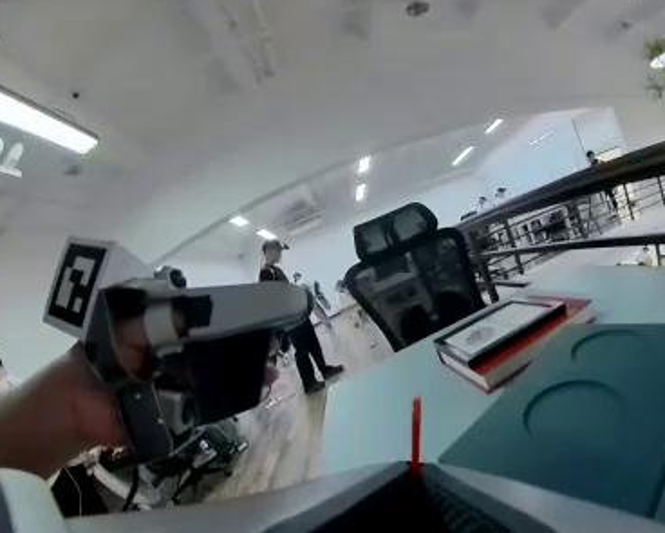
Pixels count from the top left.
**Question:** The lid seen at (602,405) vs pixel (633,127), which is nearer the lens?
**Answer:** I'd say the lid seen at (602,405).

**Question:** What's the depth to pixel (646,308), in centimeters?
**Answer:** Around 26 cm.

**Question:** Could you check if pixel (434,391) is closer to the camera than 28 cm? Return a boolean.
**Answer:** False

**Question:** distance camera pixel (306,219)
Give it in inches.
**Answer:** I'd say 216 in.

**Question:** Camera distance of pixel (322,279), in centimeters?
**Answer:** It's about 537 cm away.

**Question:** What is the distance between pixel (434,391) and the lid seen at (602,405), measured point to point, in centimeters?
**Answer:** Roughly 30 cm.

